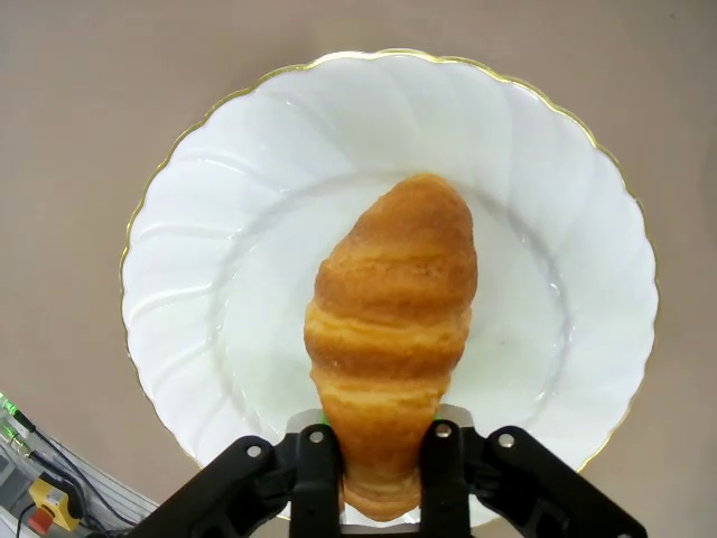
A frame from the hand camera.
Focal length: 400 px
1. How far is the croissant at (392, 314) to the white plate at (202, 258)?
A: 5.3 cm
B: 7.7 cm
B: 7.7 cm
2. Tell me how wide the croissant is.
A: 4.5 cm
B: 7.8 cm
A: 4.5 cm
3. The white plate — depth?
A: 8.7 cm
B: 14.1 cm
B: 14.1 cm
